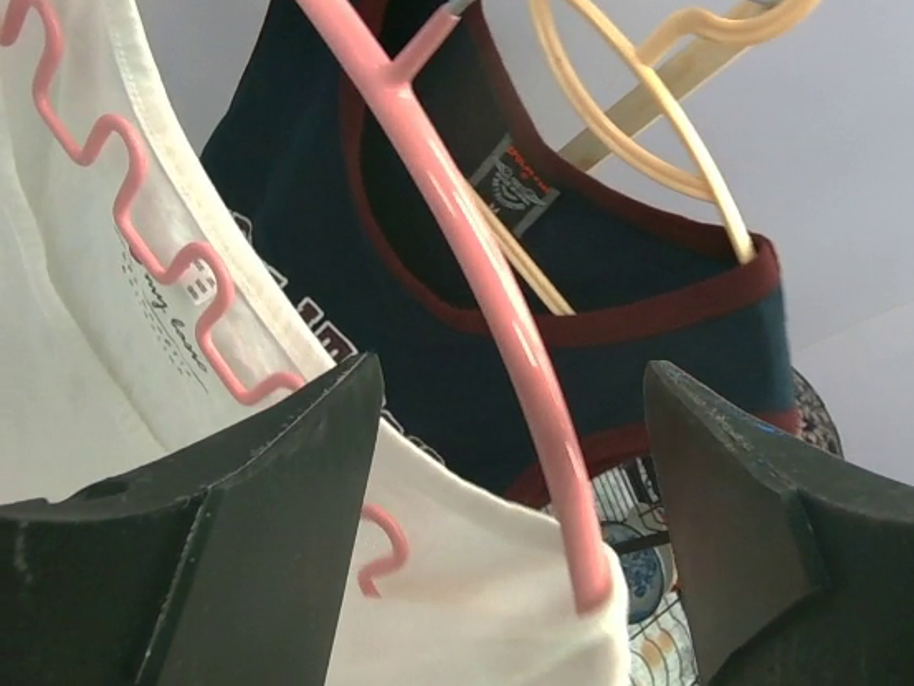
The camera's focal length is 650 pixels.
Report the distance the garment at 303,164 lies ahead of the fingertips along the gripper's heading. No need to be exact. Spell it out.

one hundred ninety-eight millimetres

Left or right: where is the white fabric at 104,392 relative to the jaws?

left

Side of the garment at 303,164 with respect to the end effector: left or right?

left

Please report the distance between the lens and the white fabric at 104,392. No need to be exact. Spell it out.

two hundred twenty-six millimetres

